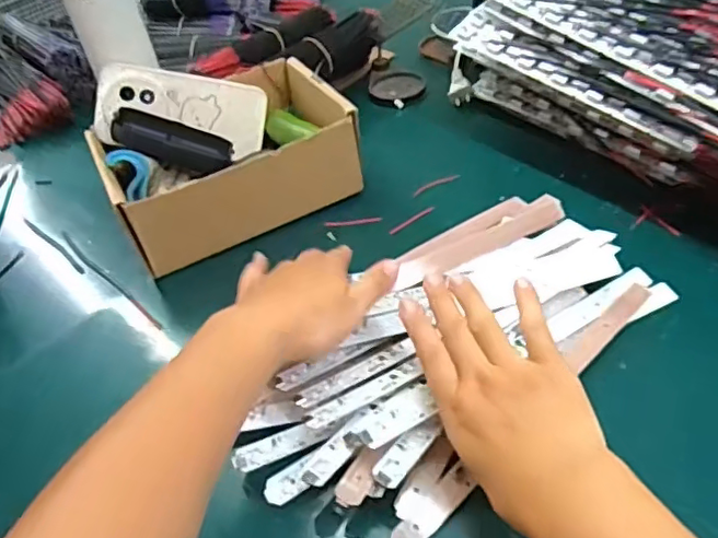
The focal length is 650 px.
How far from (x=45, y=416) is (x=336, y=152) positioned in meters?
0.320

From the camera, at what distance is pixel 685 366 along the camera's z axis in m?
0.475

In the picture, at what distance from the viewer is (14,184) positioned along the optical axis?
0.733 meters

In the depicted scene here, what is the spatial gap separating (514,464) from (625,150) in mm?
382

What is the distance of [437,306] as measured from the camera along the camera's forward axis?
0.426m

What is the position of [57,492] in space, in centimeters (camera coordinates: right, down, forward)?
(-12.9, 9.5, 28.1)

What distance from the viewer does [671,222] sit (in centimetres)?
57.4

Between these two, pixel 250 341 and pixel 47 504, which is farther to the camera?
pixel 250 341

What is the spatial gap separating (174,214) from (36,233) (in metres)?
0.199

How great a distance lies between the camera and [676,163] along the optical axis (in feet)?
1.883

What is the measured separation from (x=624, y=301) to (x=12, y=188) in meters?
0.652

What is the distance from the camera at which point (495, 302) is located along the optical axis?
1.595 ft

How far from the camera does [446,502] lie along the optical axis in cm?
41.4

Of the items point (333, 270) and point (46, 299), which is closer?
point (333, 270)

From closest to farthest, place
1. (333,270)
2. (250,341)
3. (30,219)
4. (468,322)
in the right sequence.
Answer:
1. (250,341)
2. (468,322)
3. (333,270)
4. (30,219)

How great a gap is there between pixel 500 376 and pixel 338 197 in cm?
27.5

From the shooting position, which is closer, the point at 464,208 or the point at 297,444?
the point at 297,444

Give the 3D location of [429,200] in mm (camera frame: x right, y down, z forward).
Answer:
(68, -67, 616)

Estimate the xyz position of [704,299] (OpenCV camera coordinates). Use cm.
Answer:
(27.5, 2.3, 51.7)

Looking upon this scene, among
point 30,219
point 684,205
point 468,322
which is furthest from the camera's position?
point 30,219

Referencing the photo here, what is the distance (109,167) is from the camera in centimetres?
57.5

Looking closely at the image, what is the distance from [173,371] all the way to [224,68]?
18.28 inches

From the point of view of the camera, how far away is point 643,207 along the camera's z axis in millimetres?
587
